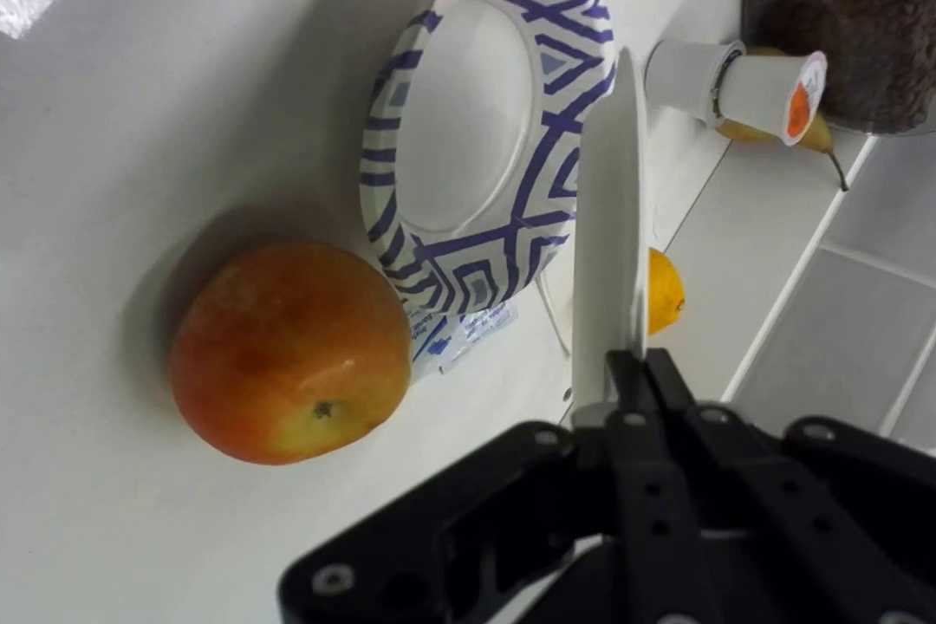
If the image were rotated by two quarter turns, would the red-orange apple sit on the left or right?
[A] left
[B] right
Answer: [B] right
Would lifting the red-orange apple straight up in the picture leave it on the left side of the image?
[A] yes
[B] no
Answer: [A] yes
